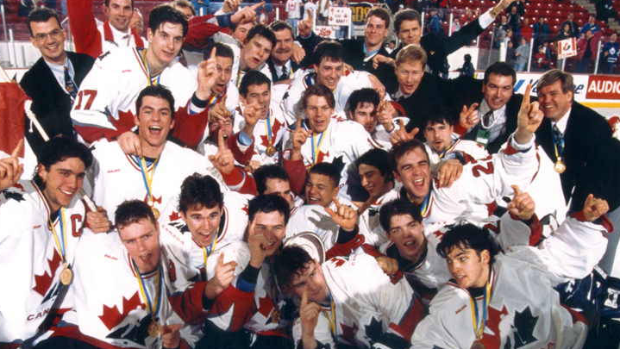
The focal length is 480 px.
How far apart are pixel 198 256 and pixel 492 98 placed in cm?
273

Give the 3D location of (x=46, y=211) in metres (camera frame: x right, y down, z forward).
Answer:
(-1.32, 0.19, 2.29)

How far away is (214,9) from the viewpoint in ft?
35.4

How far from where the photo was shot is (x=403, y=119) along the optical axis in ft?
13.6

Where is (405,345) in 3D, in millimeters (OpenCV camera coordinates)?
(477, 856, 2390)

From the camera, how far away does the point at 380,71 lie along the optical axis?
4941mm

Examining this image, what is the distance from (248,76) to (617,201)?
2913 mm

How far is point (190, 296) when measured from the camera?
2380 millimetres

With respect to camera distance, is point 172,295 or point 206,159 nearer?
point 172,295

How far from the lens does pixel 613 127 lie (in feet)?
12.0

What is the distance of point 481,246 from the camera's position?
2.39m

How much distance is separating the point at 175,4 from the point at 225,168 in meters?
2.80

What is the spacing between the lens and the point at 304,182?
3.65m

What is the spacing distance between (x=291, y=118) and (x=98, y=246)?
2.59 meters

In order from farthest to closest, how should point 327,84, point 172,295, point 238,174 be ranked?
point 327,84, point 238,174, point 172,295

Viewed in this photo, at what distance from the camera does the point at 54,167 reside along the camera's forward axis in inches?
91.8

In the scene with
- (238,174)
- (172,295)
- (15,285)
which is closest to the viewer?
(15,285)

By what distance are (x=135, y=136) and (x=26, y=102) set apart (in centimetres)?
69

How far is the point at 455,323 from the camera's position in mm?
2313

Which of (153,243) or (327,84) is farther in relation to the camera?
(327,84)

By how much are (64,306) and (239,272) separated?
94 centimetres

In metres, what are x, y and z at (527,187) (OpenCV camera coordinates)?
(1.51, 0.09, 3.43)

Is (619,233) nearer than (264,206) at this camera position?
No
